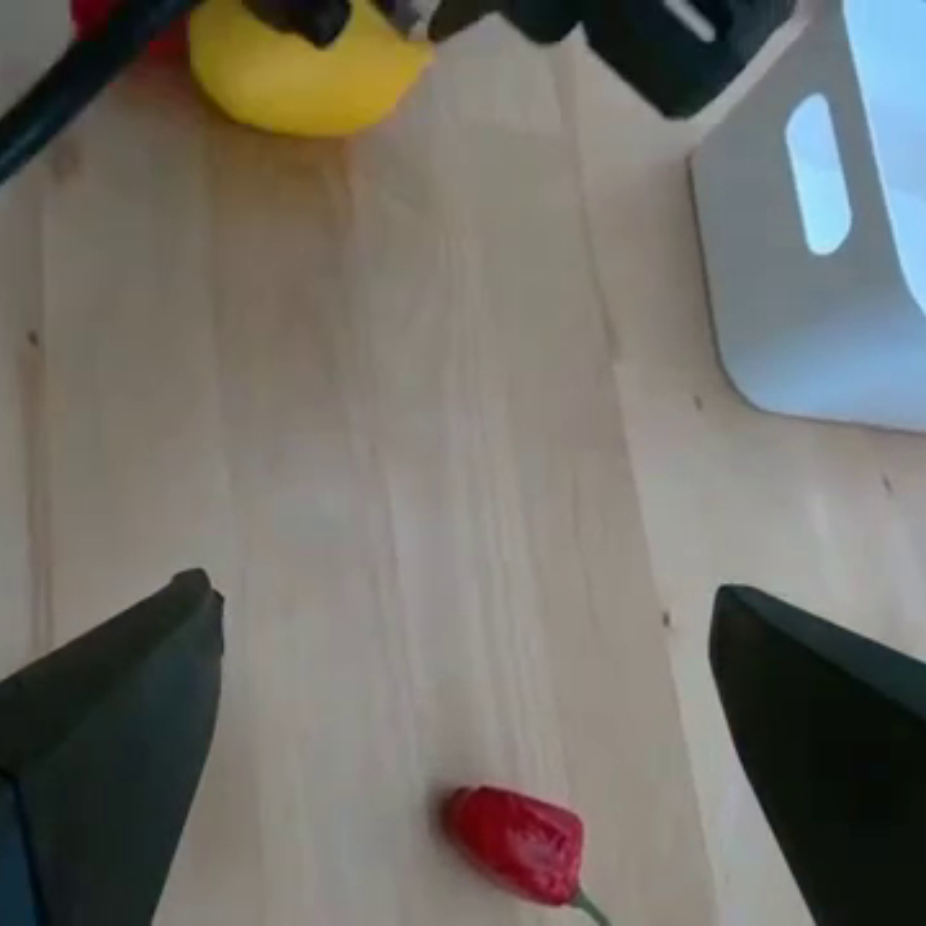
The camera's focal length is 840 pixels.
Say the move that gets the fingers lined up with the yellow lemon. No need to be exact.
Left: 4 cm, up: 7 cm
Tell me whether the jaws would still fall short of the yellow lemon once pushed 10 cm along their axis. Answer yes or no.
Yes
